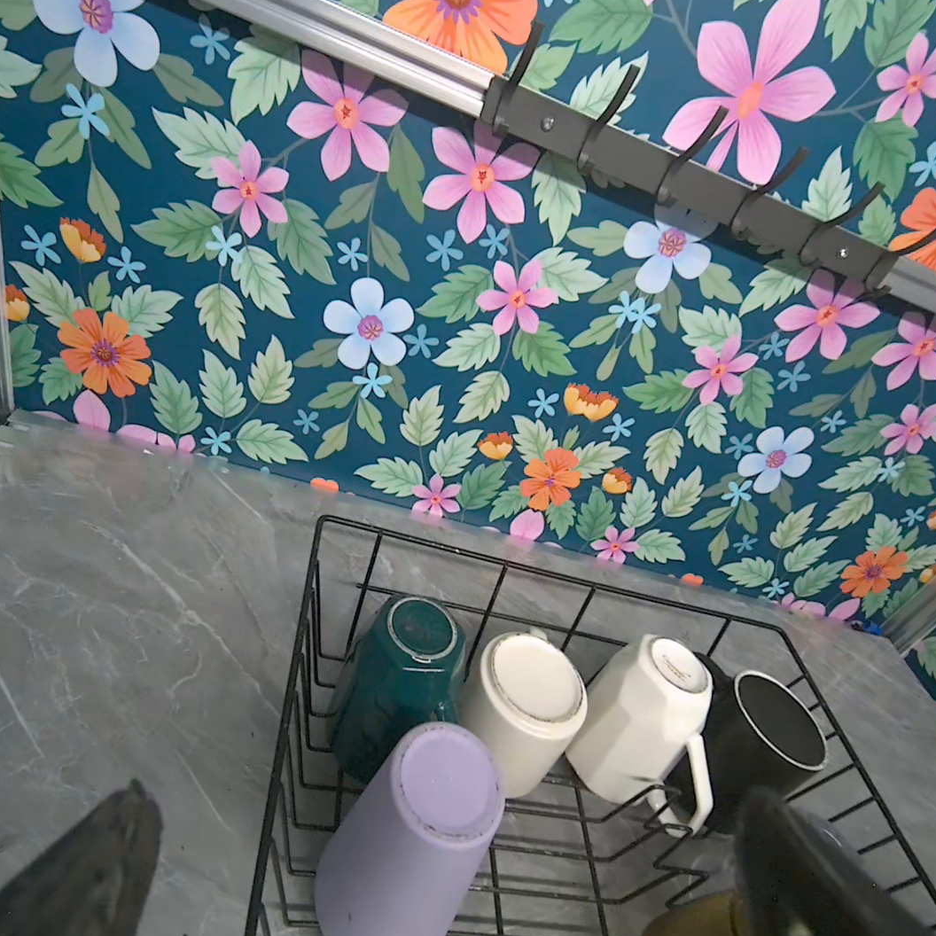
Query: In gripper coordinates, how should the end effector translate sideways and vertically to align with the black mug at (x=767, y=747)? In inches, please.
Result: right: 9.2 / down: 10.3
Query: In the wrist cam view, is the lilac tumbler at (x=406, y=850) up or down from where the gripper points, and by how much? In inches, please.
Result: down: 7.1
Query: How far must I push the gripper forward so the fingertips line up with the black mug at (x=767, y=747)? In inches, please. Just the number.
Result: 9.4
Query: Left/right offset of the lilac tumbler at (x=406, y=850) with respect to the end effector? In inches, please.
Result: left: 0.6
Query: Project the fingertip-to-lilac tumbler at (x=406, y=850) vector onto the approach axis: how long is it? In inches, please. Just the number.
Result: 4.6
